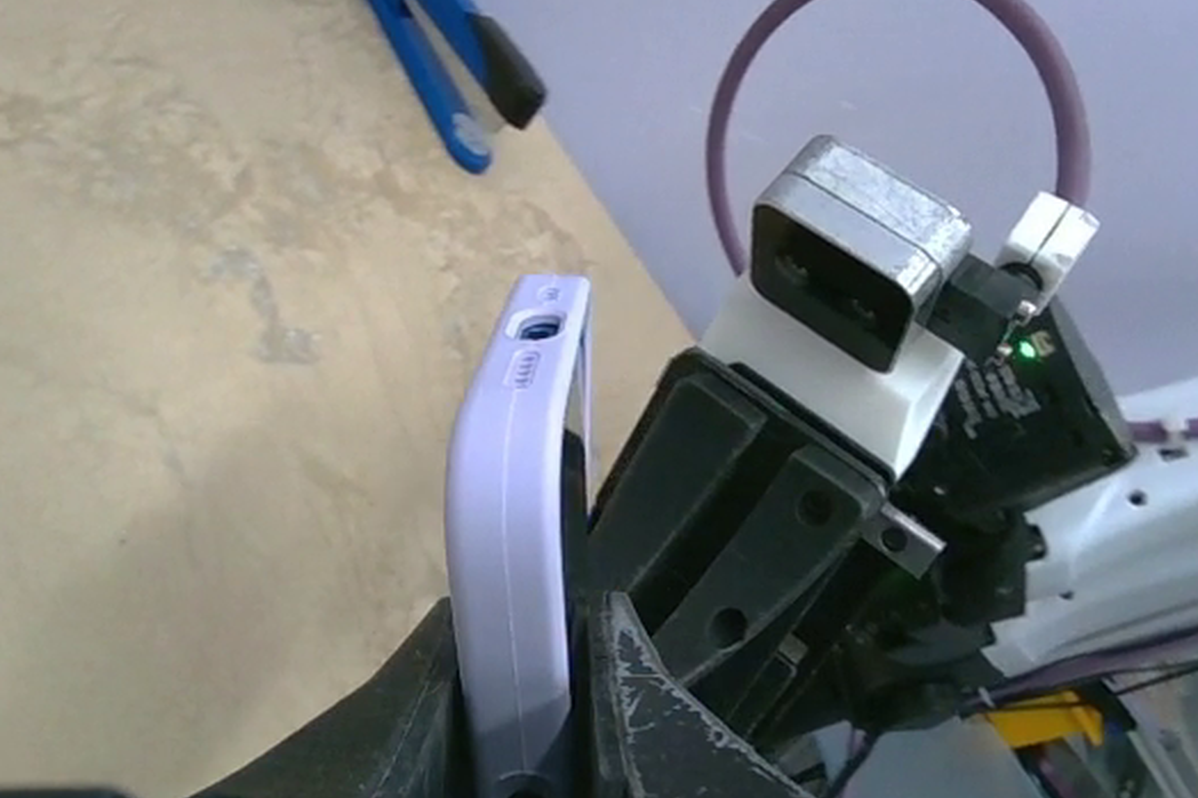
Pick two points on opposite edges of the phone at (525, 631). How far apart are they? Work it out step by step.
True size ~ 1.2 cm
Opposite edges: (456, 631), (570, 631)
Apparent size = 570 - 456 = 114 px
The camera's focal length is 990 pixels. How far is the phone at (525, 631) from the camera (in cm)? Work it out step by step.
Distance = focal length * true size / apparent size = 990 * 1.2 / 114 = 10.4 cm
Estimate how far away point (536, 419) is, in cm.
10.6
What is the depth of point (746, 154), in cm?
68.3
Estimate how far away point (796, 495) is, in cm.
21.9
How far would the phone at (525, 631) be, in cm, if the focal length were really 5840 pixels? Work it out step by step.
Distance = focal length * true size / apparent size = 5840 * 1.2 / 114 = 61.5 cm
